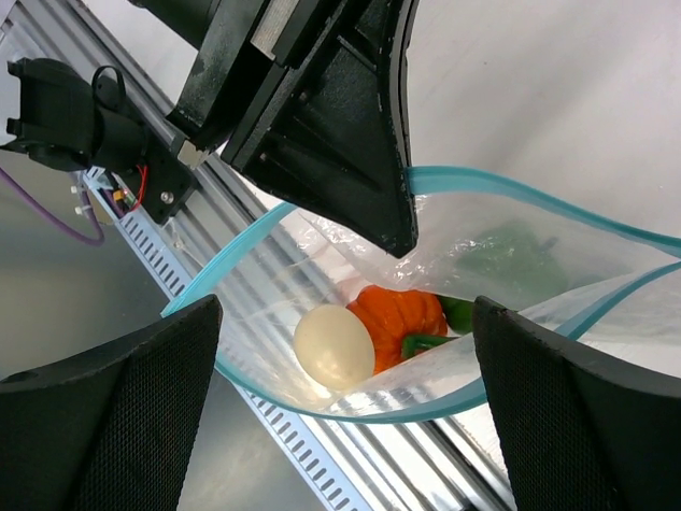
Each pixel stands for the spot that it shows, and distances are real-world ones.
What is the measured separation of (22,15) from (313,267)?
56.5 cm

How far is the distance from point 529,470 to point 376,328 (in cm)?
20.0

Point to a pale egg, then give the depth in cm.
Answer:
(334,346), 27.5 cm

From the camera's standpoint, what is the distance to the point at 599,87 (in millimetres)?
336

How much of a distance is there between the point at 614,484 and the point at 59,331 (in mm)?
656

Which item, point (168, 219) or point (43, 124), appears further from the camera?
point (168, 219)

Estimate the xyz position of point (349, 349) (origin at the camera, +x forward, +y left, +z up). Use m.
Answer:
(0.277, -0.005, -0.061)

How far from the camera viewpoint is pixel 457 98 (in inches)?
14.81

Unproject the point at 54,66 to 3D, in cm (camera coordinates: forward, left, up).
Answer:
(37.4, 25.7, 17.0)

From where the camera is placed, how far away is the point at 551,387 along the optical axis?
0.09 meters

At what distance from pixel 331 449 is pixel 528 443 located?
34.8 cm

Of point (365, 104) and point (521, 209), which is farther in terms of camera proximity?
point (521, 209)

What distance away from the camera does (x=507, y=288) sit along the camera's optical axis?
1.164 feet

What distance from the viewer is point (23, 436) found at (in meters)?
0.06

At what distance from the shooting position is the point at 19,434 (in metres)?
0.06

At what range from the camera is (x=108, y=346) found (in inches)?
3.97

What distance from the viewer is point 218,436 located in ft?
1.52

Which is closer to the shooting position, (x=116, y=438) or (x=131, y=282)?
(x=116, y=438)
